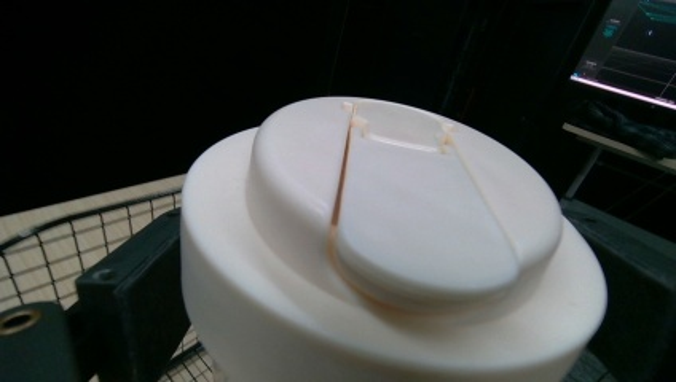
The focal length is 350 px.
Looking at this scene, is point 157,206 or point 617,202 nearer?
point 157,206

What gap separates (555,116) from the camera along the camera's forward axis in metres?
1.368

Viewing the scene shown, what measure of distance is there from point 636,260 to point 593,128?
1.315m

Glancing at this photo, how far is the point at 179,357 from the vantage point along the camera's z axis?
0.279 m

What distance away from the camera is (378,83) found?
4.820 ft

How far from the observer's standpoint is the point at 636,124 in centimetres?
105.3

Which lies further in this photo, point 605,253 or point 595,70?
point 595,70

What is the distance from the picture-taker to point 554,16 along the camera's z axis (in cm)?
117.6

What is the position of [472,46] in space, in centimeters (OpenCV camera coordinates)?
(54.1, -57.9, 136.8)

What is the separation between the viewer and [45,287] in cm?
28.6

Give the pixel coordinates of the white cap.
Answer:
(399, 239)

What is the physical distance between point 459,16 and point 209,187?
4.597ft

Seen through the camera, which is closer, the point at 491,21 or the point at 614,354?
the point at 614,354

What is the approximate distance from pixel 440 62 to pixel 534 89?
1.170 ft

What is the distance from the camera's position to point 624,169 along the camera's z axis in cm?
142.6

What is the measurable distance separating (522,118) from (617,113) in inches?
11.73

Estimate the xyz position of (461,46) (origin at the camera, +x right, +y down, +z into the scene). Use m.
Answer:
(0.483, -0.563, 1.332)

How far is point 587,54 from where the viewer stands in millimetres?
1360
